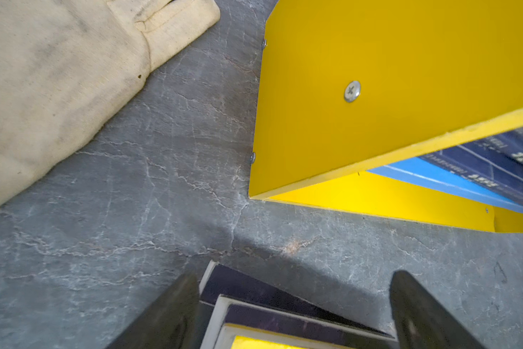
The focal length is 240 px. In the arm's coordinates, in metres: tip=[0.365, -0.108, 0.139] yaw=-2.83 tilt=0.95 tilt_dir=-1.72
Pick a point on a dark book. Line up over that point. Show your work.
Dark book: pixel (480, 165)
Going straight down, the gripper lands at: (212, 268)
Offset right in the image ≈ 0.095 m
Offset up in the image ≈ 0.053 m
Image right, in the arm's axes = (cos(yaw), sin(yaw)) = (cos(-2.83), sin(-2.83)) = (-0.952, -0.307)
Image up, in the arm's axes = (-sin(yaw), cos(yaw)) = (0.307, -0.952)
Move = offset right * image right + offset up * image up = 0.095 * (-0.952, -0.307) + 0.053 * (0.307, -0.952) = (-0.074, -0.080) m
New position = tip + move = (0.365, -0.108) + (-0.074, -0.080) = (0.291, -0.188) m
Length of the move = sqrt((-0.074)^2 + (-0.080)^2) = 0.109 m
Lined up before moving (within 0.02 m)? 0.109 >= 0.02, so no
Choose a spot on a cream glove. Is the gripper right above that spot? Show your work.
Cream glove: pixel (61, 25)
Going straight down, the gripper lands at: (212, 268)
Offset right in the image ≈ -0.124 m
Offset up in the image ≈ 0.157 m
Image right, in the arm's axes = (cos(yaw), sin(yaw)) = (cos(-2.83), sin(-2.83)) = (-0.952, -0.307)
Image up, in the arm's axes = (-sin(yaw), cos(yaw)) = (0.307, -0.952)
Move = offset right * image right + offset up * image up = -0.124 * (-0.952, -0.307) + 0.157 * (0.307, -0.952) = (0.166, -0.111) m
New position = tip + move = (0.365, -0.108) + (0.166, -0.111) = (0.531, -0.219) m
Length of the move = sqrt(0.166^2 + (-0.111)^2) = 0.200 m
Lined up (within 0.02 m)? 0.200 >= 0.02, so no
